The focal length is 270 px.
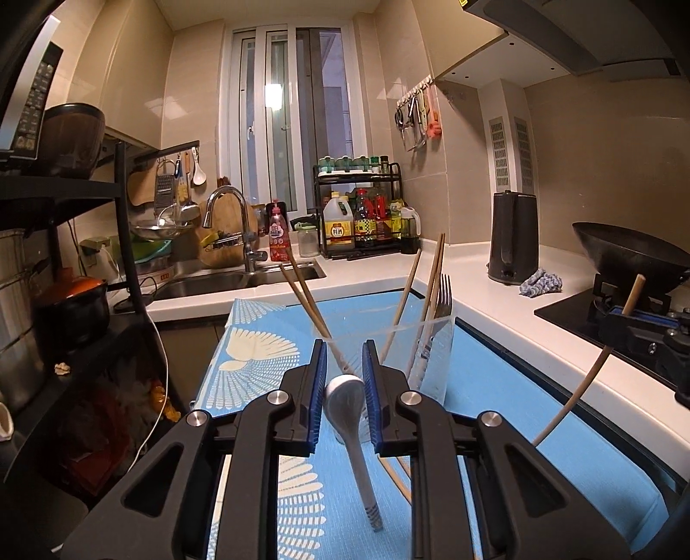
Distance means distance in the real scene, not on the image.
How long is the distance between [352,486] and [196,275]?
1.151 metres

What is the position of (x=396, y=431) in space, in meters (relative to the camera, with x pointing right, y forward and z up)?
(0.015, 0.068, -0.044)

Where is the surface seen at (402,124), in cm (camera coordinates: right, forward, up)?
(26.1, 105.2, 71.8)

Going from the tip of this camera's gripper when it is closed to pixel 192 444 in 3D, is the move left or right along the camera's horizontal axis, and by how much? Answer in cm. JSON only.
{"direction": "left", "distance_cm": 4.1}

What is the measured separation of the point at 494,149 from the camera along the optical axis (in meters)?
0.814

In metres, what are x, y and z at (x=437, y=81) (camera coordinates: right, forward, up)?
(0.343, 0.743, 0.747)

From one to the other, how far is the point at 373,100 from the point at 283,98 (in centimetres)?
48.4

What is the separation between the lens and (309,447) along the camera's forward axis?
0.211 ft

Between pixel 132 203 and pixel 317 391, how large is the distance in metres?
1.446

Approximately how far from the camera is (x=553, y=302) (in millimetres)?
468

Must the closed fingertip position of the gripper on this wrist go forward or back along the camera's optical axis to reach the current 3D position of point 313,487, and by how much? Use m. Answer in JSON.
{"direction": "forward", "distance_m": 0.082}

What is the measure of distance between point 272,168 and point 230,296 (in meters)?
0.816

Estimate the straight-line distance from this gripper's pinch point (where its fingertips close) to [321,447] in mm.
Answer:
218

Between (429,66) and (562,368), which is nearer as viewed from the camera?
(562,368)

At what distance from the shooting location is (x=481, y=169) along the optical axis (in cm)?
86.8

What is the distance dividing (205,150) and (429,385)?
1.322m

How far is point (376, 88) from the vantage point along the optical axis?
1147 millimetres

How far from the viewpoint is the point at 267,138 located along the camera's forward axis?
3.940ft

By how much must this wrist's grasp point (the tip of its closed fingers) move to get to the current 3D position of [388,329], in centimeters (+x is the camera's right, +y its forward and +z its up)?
(4.2, 11.9, -1.2)

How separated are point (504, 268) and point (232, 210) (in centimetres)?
109.3

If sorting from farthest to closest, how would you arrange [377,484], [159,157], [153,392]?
[159,157] > [153,392] > [377,484]

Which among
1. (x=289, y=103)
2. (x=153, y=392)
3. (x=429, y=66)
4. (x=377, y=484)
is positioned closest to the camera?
(x=377, y=484)

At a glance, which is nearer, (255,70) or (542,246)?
(542,246)

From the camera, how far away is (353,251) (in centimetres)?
112.0

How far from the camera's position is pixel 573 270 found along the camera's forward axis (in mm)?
644

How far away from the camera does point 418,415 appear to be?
7.0cm
